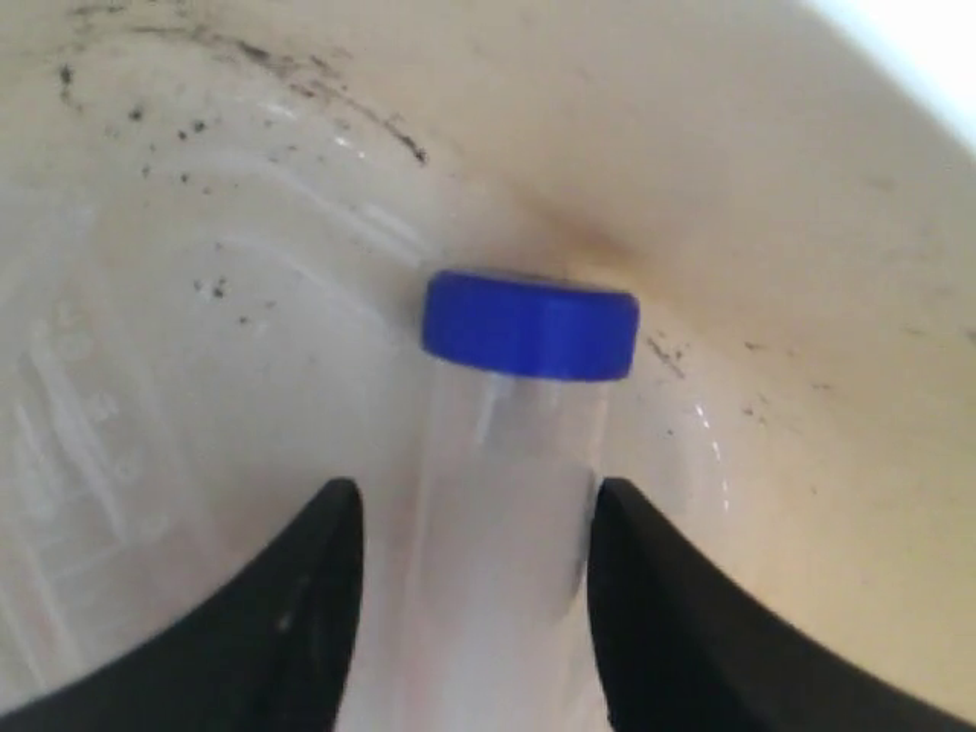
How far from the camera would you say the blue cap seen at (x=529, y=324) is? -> 10.7 cm
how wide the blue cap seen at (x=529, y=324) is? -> 1.4 cm
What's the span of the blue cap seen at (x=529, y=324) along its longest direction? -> 3.3 cm
